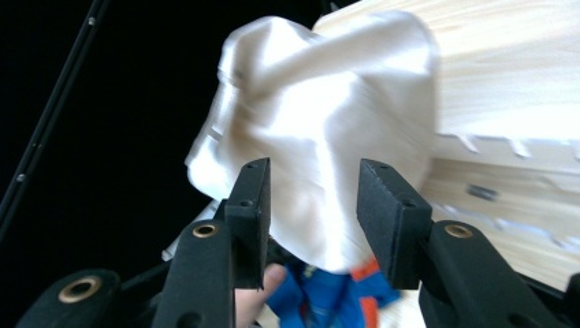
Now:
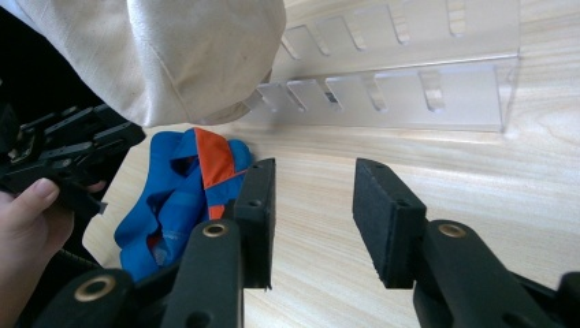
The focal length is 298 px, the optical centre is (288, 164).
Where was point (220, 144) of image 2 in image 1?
hidden
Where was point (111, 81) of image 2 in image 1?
[303, 245]
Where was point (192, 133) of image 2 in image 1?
hidden
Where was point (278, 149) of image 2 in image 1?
hidden
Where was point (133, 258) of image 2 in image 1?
[291, 327]
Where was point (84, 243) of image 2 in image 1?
hidden
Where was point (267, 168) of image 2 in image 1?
on the gripper
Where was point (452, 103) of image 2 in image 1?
out of view
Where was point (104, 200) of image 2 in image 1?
hidden
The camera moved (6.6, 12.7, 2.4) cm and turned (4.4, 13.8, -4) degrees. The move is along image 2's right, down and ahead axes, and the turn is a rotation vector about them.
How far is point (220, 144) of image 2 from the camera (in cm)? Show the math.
In image 1: hidden, so can't triangulate
Depth by eye ≈ 32.1 cm
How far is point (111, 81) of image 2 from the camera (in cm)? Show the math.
In image 1: (303, 245)
Lens distortion: small
Without the rotation = (303, 245) rotated by (-4.4, -13.8, 4) degrees = (223, 270)
Shift in y = 270 − 81 = 189 px
Pixels from centre = 270 − 164 = 106 px
Depth = (focal length × move down − pixels from centre × move ahead) ÷ shift = (298 × 12.7 − 106 × 2.4) ÷ 189 = (3784.6 − 254.4) ÷ 189 = 3530.2 ÷ 189 = 18.7 cm
